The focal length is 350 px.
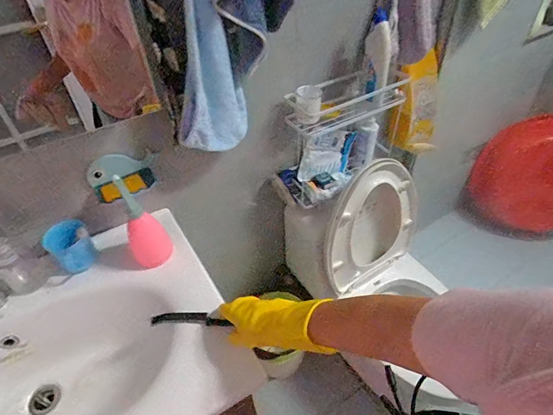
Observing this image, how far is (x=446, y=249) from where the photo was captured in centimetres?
192.9

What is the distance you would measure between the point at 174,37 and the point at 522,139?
5.412 ft

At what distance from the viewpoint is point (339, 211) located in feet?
3.536

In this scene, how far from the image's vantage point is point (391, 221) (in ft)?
3.853

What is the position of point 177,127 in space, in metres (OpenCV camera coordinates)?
(-0.202, -0.164, 0.722)

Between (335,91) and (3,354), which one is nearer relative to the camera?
(3,354)

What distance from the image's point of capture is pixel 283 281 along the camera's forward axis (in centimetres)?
132.2

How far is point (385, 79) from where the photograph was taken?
0.932 metres

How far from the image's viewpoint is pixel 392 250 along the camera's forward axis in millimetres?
1246

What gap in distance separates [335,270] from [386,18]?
685mm

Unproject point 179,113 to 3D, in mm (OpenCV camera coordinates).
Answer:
(-194, -188, 711)

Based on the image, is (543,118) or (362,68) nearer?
(362,68)

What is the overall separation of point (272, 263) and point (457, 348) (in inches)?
39.65

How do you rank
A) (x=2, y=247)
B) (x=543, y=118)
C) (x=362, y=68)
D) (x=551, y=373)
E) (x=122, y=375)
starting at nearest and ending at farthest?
1. (x=551, y=373)
2. (x=2, y=247)
3. (x=122, y=375)
4. (x=362, y=68)
5. (x=543, y=118)

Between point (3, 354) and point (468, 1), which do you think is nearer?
point (3, 354)

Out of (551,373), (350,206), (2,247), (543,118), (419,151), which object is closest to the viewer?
(551,373)

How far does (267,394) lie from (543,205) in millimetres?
1592

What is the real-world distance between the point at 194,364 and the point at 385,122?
2.773 ft

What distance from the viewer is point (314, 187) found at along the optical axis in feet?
3.451

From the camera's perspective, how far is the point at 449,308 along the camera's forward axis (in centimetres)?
31.9

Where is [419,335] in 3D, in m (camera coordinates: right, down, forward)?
(0.140, 0.125, 0.348)

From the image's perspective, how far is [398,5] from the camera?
2.917 feet

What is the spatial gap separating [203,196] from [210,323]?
540 mm
